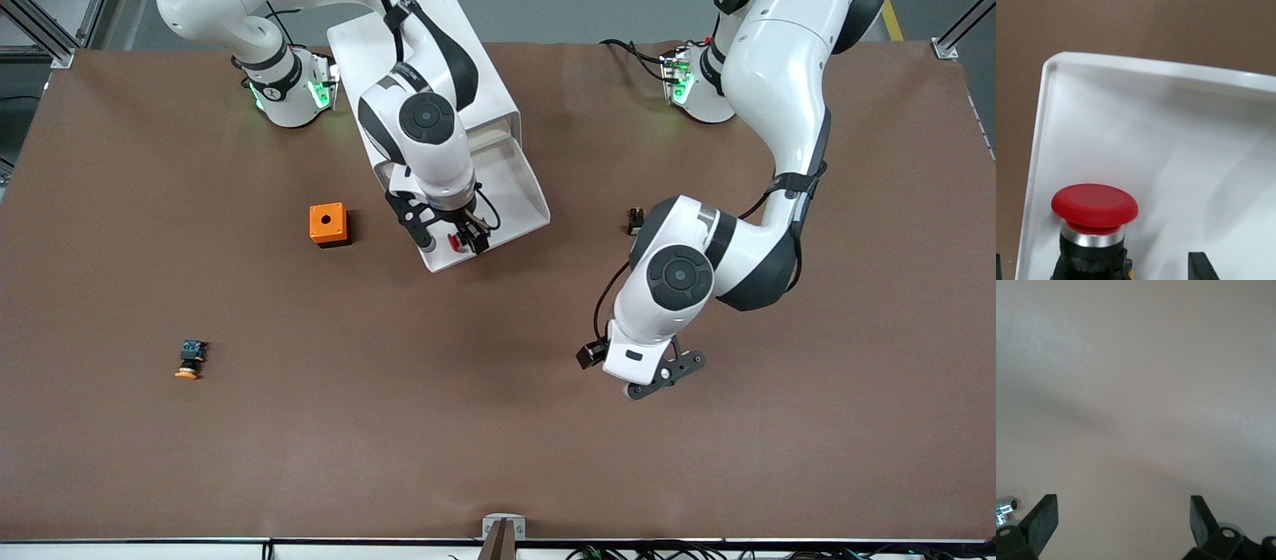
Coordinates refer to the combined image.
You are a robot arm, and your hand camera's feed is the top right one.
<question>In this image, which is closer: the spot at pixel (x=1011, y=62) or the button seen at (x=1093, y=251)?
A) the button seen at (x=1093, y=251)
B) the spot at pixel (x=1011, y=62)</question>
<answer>A)</answer>
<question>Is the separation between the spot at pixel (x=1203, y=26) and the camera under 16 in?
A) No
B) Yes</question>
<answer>B)</answer>
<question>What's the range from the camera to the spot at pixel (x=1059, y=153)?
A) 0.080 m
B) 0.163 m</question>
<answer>B)</answer>
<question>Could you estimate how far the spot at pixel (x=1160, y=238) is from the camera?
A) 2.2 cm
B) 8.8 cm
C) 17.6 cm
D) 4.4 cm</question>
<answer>C)</answer>
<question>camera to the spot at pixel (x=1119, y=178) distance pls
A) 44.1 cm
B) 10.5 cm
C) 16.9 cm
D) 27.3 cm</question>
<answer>C)</answer>
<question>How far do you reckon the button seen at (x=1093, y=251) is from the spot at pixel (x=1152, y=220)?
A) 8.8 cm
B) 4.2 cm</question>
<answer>B)</answer>
